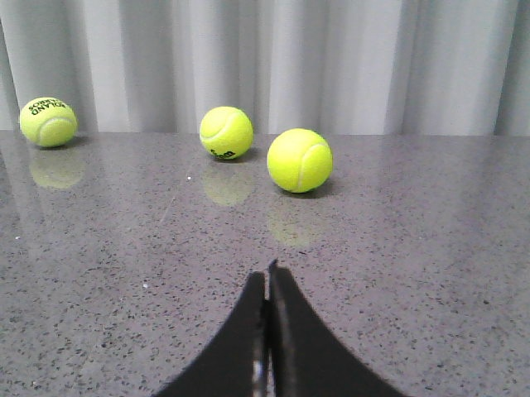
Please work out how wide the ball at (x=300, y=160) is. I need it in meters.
About 0.066 m.
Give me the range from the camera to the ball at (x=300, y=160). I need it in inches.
About 15.6 in.
